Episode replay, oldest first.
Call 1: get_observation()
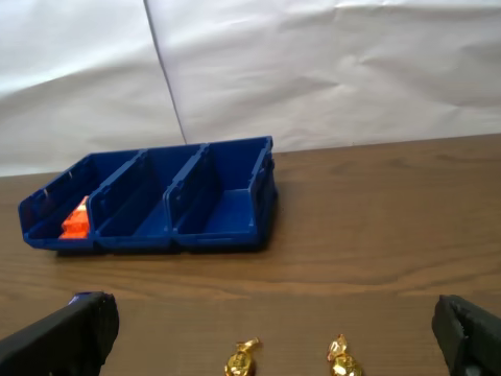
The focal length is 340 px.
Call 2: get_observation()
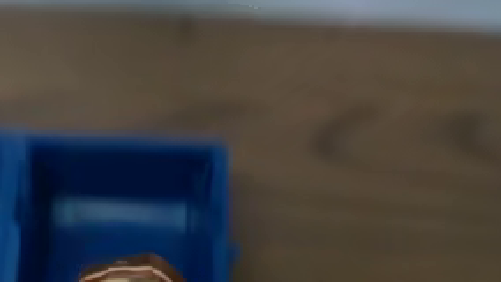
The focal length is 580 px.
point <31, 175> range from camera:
0.254m
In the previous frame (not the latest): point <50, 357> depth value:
0.072m
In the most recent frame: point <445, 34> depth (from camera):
0.437m
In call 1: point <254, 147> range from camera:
0.477m
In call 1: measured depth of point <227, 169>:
0.506m
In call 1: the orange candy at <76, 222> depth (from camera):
0.443m
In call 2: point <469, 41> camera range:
0.441m
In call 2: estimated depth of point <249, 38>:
0.400m
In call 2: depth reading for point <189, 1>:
0.357m
